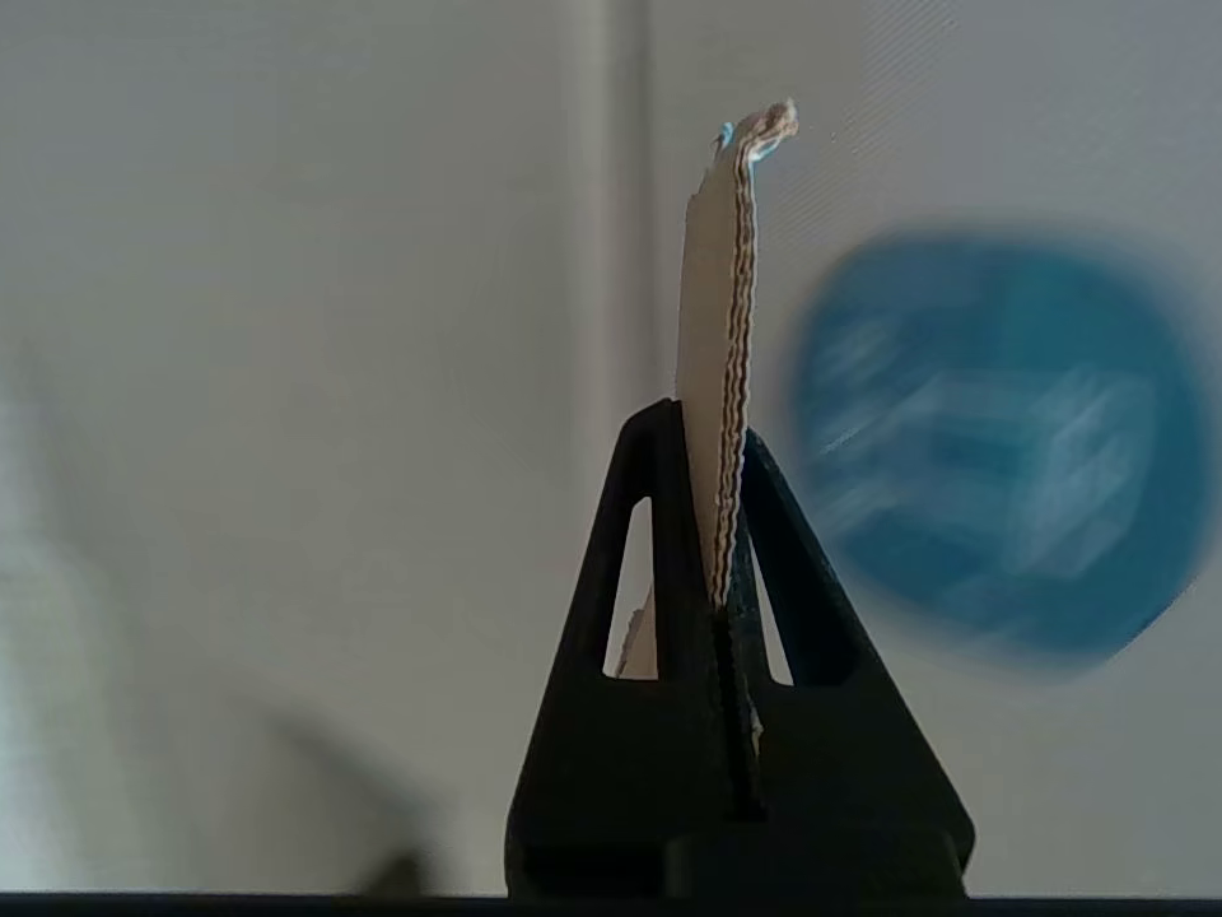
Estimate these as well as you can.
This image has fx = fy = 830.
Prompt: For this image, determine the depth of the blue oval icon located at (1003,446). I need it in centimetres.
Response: 17.8 centimetres

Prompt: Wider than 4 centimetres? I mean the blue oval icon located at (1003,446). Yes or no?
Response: yes

